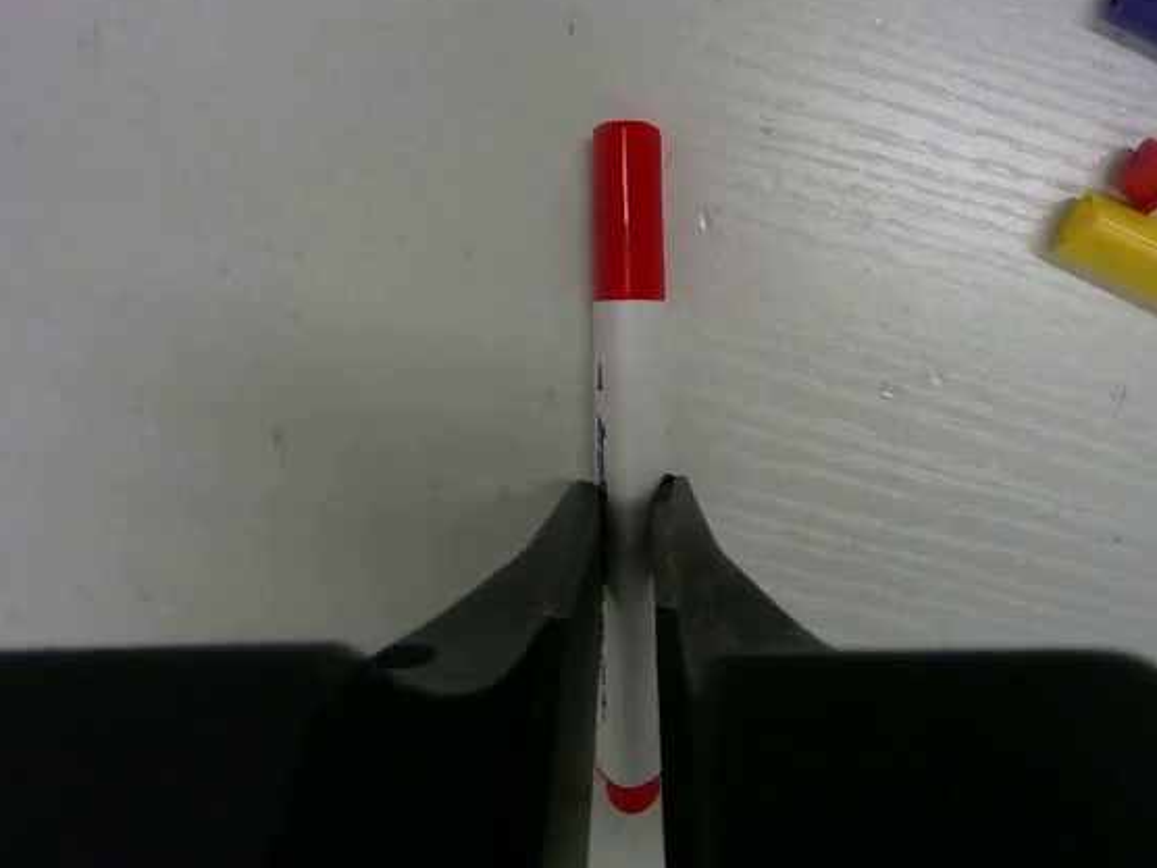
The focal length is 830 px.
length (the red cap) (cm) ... 3
